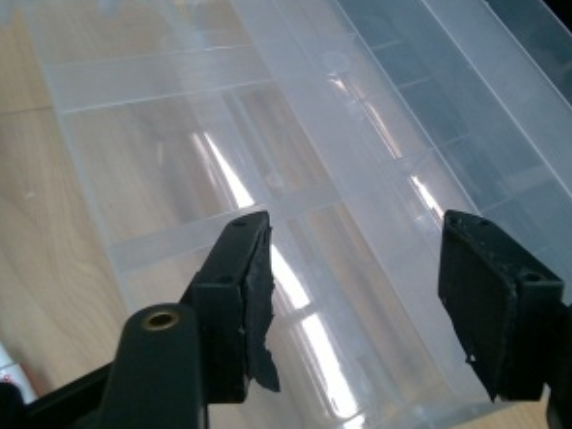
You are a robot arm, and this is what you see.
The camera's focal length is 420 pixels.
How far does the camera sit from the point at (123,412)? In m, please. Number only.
0.051
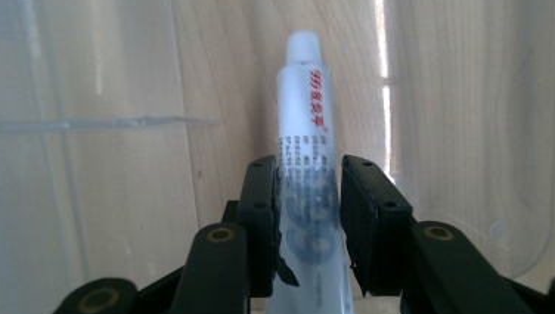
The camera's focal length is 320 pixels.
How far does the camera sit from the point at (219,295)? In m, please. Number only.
0.053
